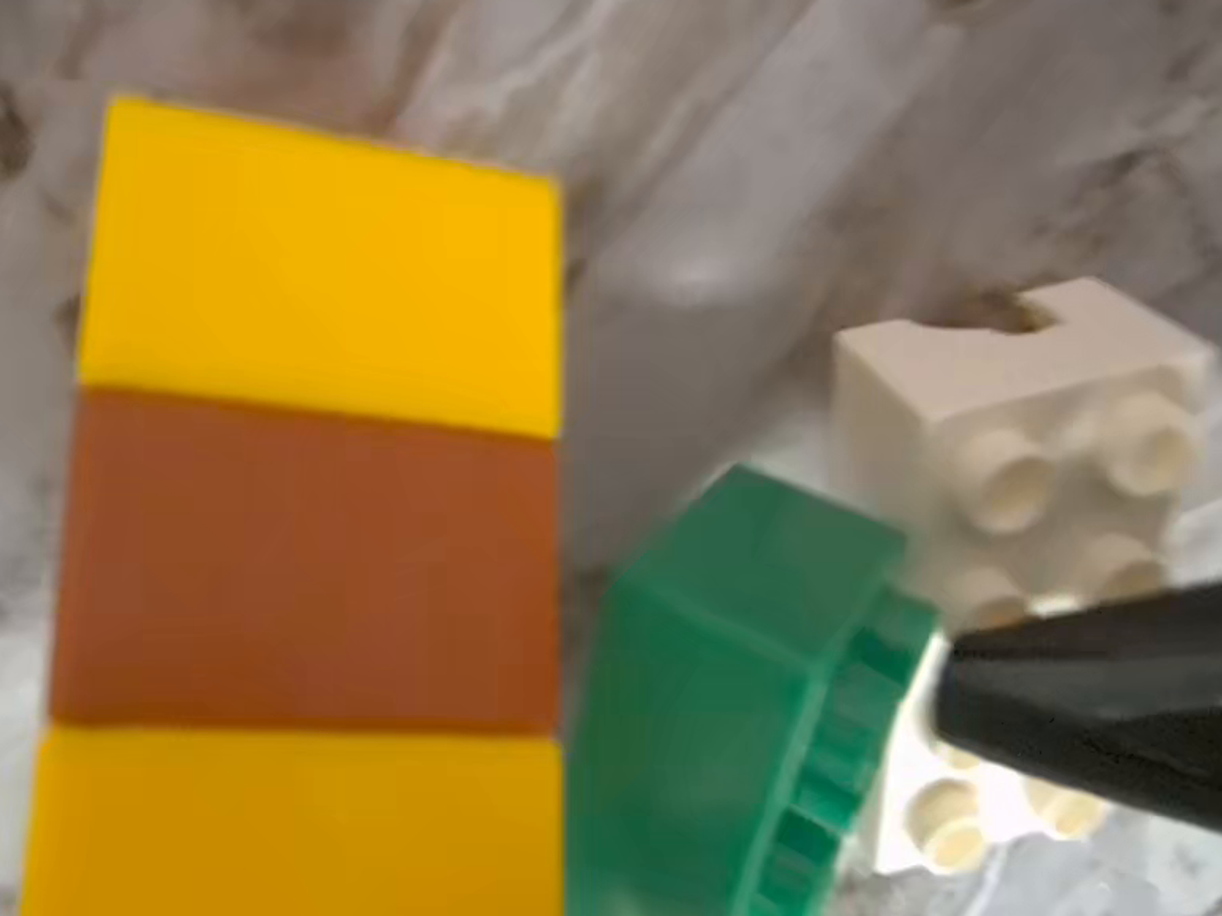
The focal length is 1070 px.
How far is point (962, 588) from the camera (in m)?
0.111
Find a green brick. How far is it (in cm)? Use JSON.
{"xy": [755, 656], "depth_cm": 9.1}
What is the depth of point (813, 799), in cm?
10.1
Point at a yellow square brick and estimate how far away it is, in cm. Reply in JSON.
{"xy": [311, 273], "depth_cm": 7.2}
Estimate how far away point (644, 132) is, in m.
0.103
